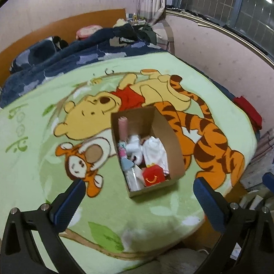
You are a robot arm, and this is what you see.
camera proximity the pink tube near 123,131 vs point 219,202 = point 219,202
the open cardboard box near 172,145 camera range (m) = 0.366
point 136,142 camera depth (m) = 0.453
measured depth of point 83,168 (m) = 0.445
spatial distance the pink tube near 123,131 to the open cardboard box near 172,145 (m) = 0.157
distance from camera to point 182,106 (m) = 0.635
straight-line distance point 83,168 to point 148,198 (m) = 0.258
